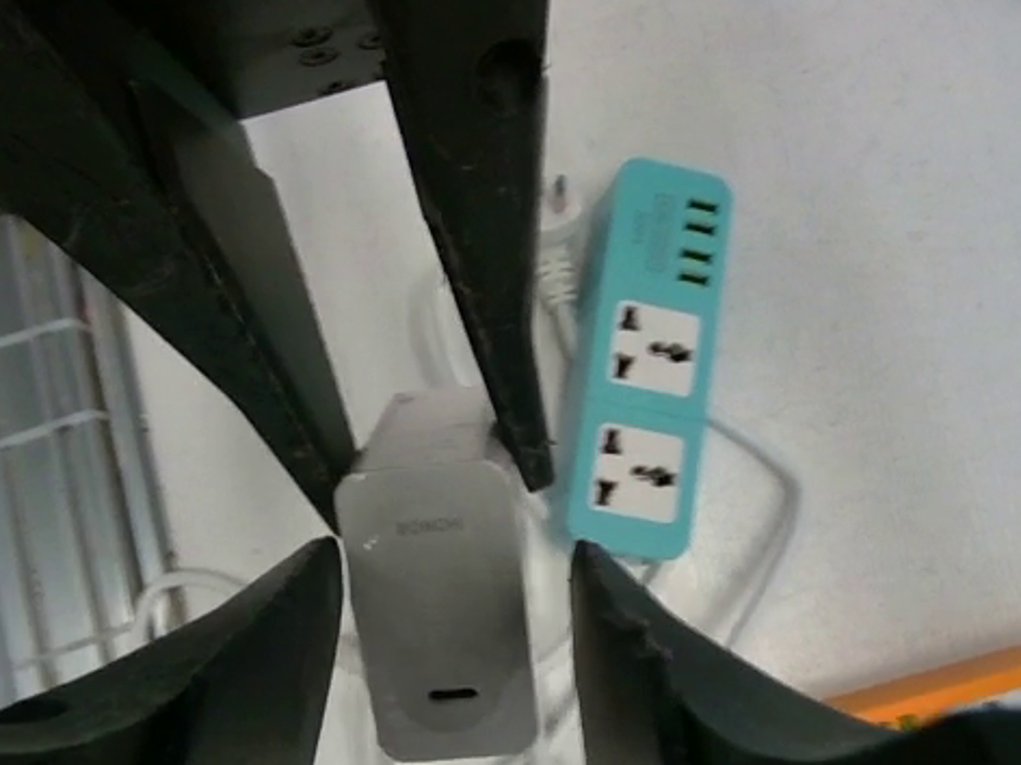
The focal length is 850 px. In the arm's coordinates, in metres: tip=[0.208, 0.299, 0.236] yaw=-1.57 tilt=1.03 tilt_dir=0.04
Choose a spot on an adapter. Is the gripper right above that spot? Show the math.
Adapter: at (429, 498)
Where the gripper would land: (453, 560)
Error right in the image ≈ -0.002 m
Error up in the image ≈ 0.009 m
Image right, in the arm's axes = (cos(yaw), sin(yaw)) = (cos(-1.57), sin(-1.57)) = (0.001, -1.000)
Image up, in the arm's axes = (-sin(yaw), cos(yaw)) = (1.000, 0.001)
Move = error right · image right + error up · image up = -0.002 · (0.001, -1.000) + 0.009 · (1.000, 0.001) = (0.009, 0.002) m
New position = tip + move = (0.208, 0.299) + (0.009, 0.002) = (0.217, 0.301) m
Distance to move = √(0.009² + 0.002²) = 0.009 m
Lined up (within 0.02 m)? 0.009 < 0.02, so yes
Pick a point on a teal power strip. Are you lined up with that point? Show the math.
Teal power strip: at (658, 238)
Where the gripper would land: (453, 560)
Error right in the image ≈ 0.059 m
Error up in the image ≈ 0.134 m
Image right, in the arm's axes = (cos(yaw), sin(yaw)) = (cos(-1.57), sin(-1.57)) = (0.001, -1.000)
Image up, in the arm's axes = (-sin(yaw), cos(yaw)) = (1.000, 0.001)
Move = error right · image right + error up · image up = 0.059 · (0.001, -1.000) + 0.134 · (1.000, 0.001) = (0.134, -0.059) m
New position = tip + move = (0.208, 0.299) + (0.134, -0.059) = (0.342, 0.240) m
Distance to move = √(0.134² + (-0.059)²) = 0.146 m
Lined up (within 0.02 m)? 0.146 ≥ 0.02, so no
